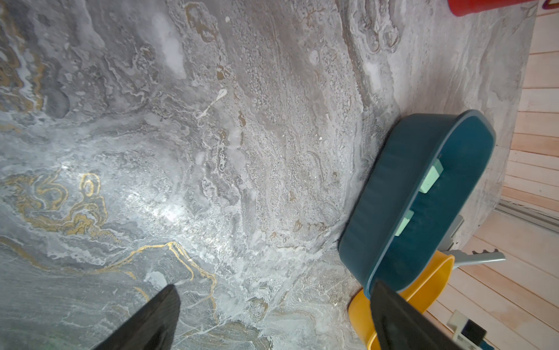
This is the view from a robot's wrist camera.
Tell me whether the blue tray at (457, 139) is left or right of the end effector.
right
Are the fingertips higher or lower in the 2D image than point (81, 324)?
higher
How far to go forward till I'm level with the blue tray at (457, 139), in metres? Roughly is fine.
0.20
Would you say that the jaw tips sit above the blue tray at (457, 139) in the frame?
no
